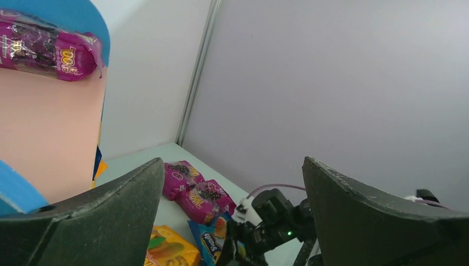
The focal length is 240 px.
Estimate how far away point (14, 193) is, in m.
0.074
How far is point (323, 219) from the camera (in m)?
0.114
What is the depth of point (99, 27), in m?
0.466
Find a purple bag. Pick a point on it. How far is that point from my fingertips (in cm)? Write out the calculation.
Where the fingertips would meet: pixel (233, 162), depth ≈ 14.9 cm
Purple bag: pixel (46, 51), depth ≈ 34.5 cm
Ahead = object depth - fingertip depth = 34.5 - 14.9 = 19.6 cm
Right of the fingertips ≈ -27.6 cm
Down from the fingertips ≈ -13.9 cm
Distance = sqrt(ahead^2 + right^2 + down^2) = sqrt(19.6^2 + (-27.6)^2 + (-13.9)^2) = 36.6 cm
